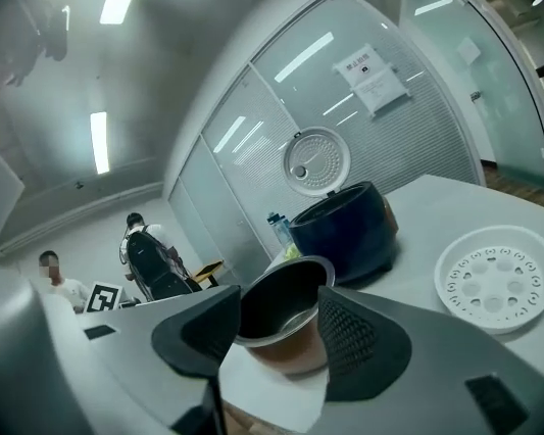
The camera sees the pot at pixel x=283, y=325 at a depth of 13.2 in.
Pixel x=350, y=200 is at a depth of 12.1 in.
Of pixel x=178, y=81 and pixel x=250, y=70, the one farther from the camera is pixel x=178, y=81.
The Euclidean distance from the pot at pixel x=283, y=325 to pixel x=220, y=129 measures 77.2 in.
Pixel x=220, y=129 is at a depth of 64.5 in.
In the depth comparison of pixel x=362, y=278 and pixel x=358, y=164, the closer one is pixel x=362, y=278.
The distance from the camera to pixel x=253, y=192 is 67.5 in.
